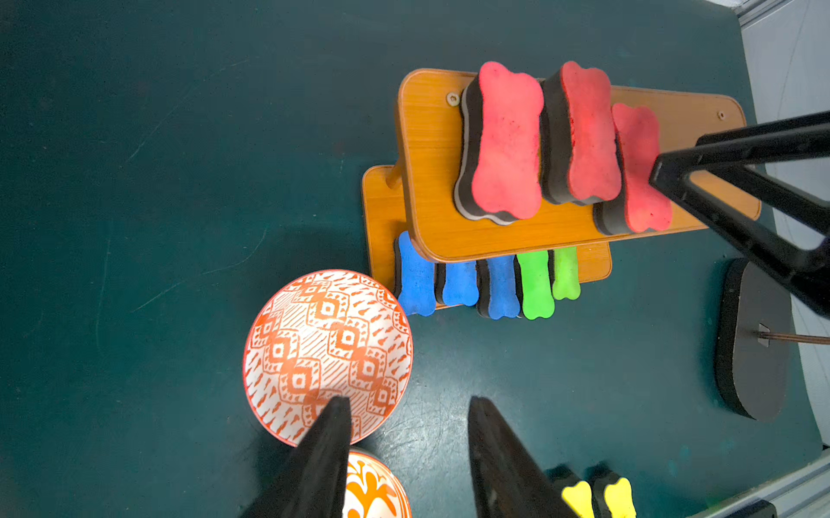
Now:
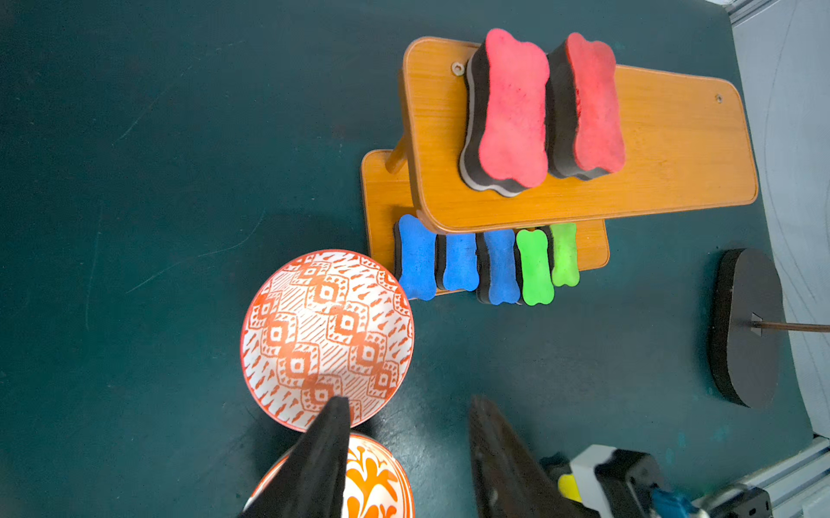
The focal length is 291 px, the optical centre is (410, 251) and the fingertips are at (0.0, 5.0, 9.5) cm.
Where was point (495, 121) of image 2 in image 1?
[488, 155]
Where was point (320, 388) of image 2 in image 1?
[321, 403]
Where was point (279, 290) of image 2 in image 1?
[281, 308]
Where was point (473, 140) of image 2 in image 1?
[467, 172]
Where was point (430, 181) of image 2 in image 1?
[424, 213]
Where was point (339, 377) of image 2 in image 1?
[340, 392]
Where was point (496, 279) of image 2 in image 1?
[495, 294]
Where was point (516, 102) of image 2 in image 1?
[509, 135]
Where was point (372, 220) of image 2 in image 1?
[373, 236]
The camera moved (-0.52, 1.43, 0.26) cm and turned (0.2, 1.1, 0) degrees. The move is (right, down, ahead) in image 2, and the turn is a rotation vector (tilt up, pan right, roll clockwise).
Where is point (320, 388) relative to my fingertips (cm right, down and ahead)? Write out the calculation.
Same point in image 1: (321, 403)
Lens distortion: small
Corrected for the turn = (321, 403) rotated by (-0.2, -1.1, 0) degrees = (315, 405)
Parallax in y = 405 - 388 = 17 px
Pixels from centre = 405 - 251 = 154 px
Depth = (focal length * move down - pixels from centre * move ahead) / parallax = (291 * 1.43 - 154 * 0.26) / 17 = (416.13 - 40.04) / 17 = 376.09 / 17 = 22.1 cm
Right of the camera ≈ -6.8 cm
Down from the camera ≈ 9.8 cm
From the fingertips = (right, down, depth) - fingertips = (-6.8, 9.8, 22.1) - (0.0, 5.0, 9.5) = (-6.8, 4.8, 12.6) cm
Is that point where the fingertips would close? no
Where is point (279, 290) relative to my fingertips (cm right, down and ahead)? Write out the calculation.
Same point in image 1: (281, 308)
Lens distortion: small
Corrected for the turn = (281, 308) rotated by (-0.2, -1.1, 0) degrees = (274, 310)
Parallax in y = 310 - 290 = 20 px
Pixels from centre = 310 - 251 = 59 px
Depth = (focal length * move down - pixels from centre * move ahead) / parallax = (291 * 1.43 - 59 * 0.26) / 20 = (416.13 - 15.34) / 20 = 400.79 / 20 = 20.0 cm
Right of the camera ≈ -9.0 cm
Down from the camera ≈ 2.5 cm
From the fingertips = (right, down, depth) - fingertips = (-9.0, 2.5, 20.0) - (0.0, 5.0, 9.5) = (-9.0, -2.5, 10.5) cm
Is that point where the fingertips would close? no
